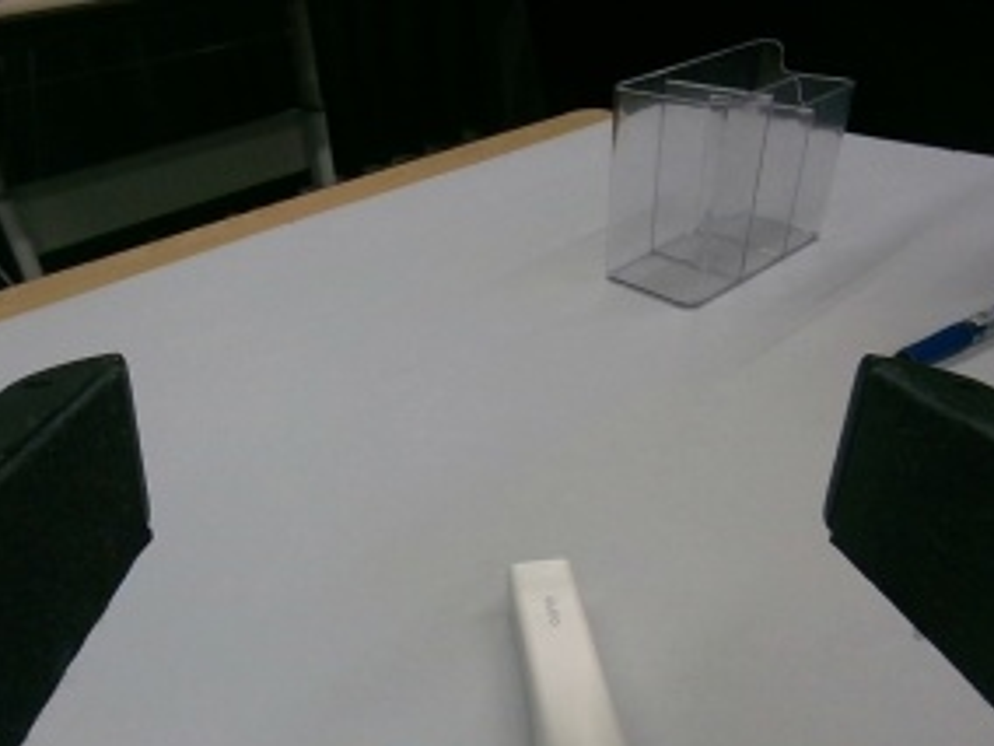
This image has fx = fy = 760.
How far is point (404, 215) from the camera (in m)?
0.552
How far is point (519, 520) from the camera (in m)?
0.278
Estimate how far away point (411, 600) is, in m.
0.250
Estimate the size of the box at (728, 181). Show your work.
Physical span ≈ 13.7 cm
Endpoints: (722, 287), (736, 46)
Apparent span = sqrt((736 - 722)^2 + (287 - 46)^2) = 241 px
